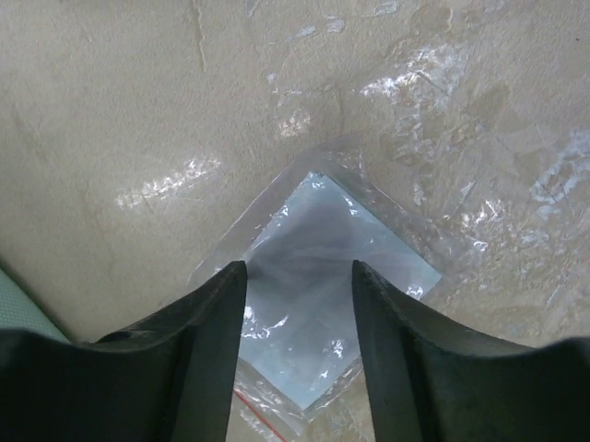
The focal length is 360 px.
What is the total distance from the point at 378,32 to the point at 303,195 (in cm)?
6.7

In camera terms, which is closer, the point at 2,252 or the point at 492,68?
the point at 492,68

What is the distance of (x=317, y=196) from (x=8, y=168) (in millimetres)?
139

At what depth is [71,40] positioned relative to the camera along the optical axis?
14.3 cm

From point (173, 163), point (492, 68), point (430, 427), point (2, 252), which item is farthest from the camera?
point (2, 252)

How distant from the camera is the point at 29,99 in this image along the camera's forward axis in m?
0.151

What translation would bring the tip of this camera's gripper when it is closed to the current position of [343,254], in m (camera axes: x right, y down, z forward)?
(0.018, -0.006, 0.002)

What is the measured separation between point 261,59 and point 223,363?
0.356ft

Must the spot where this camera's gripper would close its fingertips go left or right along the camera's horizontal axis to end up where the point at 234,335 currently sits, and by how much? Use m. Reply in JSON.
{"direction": "left", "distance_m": 0.021}

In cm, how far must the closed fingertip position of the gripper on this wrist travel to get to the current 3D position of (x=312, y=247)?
1.1

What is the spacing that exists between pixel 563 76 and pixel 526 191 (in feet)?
0.138

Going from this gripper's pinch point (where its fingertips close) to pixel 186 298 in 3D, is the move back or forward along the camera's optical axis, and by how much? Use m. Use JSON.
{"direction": "back", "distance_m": 0.048}

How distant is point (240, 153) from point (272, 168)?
15 millimetres

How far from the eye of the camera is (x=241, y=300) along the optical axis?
130mm

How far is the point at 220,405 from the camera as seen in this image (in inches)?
3.96

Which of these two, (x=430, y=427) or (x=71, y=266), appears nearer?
(x=430, y=427)

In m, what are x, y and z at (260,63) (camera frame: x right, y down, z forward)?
(-0.016, -0.062, 0.138)

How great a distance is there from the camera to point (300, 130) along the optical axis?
14.3 cm

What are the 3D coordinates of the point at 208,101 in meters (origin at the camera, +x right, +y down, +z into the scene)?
(-0.037, -0.050, 0.144)

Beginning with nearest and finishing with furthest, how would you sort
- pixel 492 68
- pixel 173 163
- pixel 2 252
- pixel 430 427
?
pixel 430 427, pixel 492 68, pixel 173 163, pixel 2 252

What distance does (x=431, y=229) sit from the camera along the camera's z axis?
148 millimetres

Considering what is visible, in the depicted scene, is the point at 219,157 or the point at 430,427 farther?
the point at 219,157

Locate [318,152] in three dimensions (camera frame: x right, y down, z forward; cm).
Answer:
(0.6, -3.0, 14.4)

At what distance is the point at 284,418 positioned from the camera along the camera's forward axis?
18.0cm

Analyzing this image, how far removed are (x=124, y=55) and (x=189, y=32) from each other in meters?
0.028

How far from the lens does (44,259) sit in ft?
0.559

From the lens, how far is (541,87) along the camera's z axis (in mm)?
130
